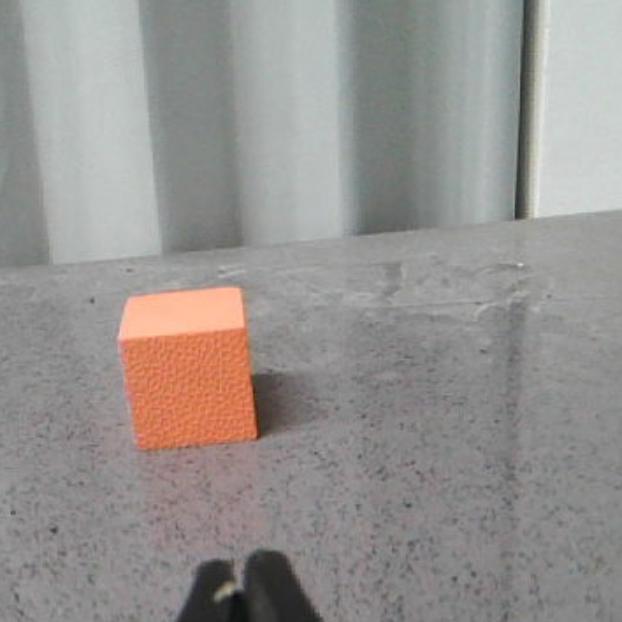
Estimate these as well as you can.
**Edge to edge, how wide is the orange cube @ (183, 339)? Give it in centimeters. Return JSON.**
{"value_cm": 5.8}

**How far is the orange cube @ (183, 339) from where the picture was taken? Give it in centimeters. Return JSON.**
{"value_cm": 39.6}

